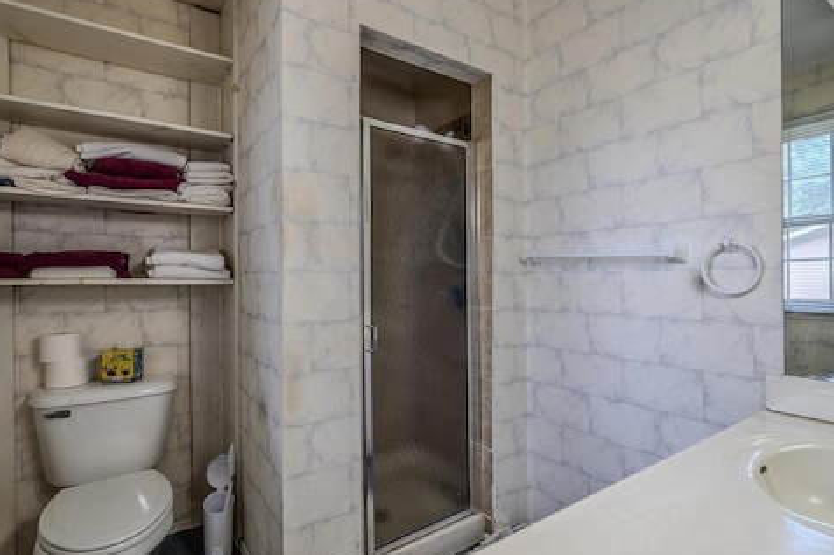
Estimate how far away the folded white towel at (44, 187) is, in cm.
160.8
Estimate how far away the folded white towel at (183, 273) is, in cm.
184.8
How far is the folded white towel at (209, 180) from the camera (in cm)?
190.3
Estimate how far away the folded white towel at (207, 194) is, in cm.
188.8
